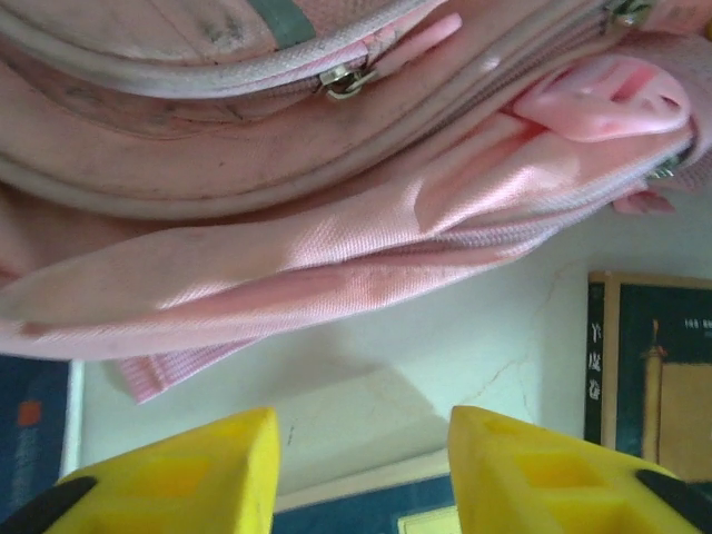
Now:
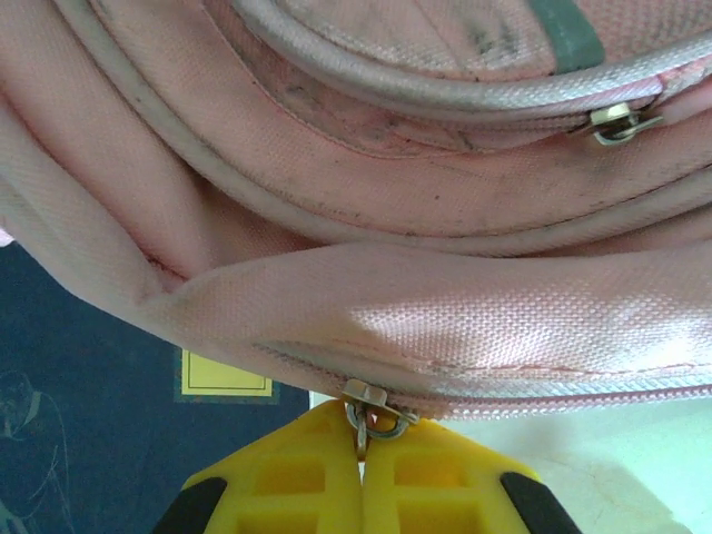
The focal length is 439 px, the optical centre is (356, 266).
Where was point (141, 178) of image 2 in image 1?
out of view
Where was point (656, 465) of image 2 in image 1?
[421, 366]
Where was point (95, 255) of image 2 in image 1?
out of view
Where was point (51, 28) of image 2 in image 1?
out of view
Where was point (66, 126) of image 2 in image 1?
out of view
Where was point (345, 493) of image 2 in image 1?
on the gripper
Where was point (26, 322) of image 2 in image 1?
out of view
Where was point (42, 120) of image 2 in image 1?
out of view
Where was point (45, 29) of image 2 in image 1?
out of view
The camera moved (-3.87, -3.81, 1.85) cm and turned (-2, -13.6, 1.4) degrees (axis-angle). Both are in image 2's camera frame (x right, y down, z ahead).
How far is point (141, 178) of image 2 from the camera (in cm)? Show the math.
Match in image 1: out of view, so can't triangulate
Depth by eye: about 9.1 cm
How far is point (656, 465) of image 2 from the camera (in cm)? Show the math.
Match in image 1: (421, 366)
Lens distortion: small
With the camera's turn undone = (421, 366) rotated by (2, 13.6, -1.4) degrees = (535, 353)
Parallax in x = 535 - 656 = -121 px
Pixels from centre = 535 - 356 = 179 px
Depth = (focal length * move right - pixels from centre * move ahead) / parallax = (439 * (-3.87) - 179 * 1.85) / (-121) = (-1698.93 - 331.15) / (-121) = -2030.08 / (-121) = 16.8 cm
